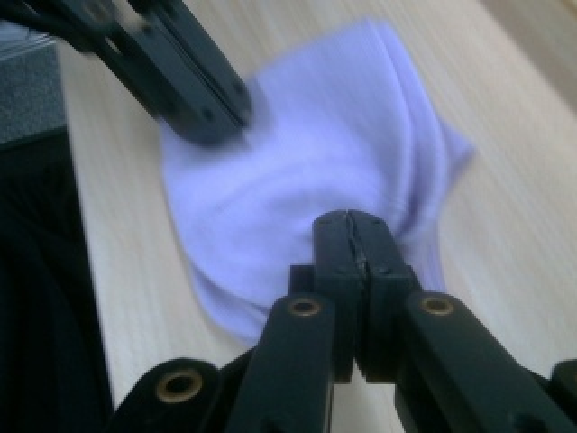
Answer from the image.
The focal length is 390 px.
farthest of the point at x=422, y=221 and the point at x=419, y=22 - The point at x=419, y=22
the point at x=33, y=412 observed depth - 20.7 cm
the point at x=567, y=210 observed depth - 12.5 cm
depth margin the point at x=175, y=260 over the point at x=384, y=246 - 5.3 cm
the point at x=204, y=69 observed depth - 11.7 cm
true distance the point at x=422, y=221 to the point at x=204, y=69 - 7.8 cm
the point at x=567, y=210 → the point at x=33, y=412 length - 25.9 cm
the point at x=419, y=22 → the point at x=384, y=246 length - 12.6 cm
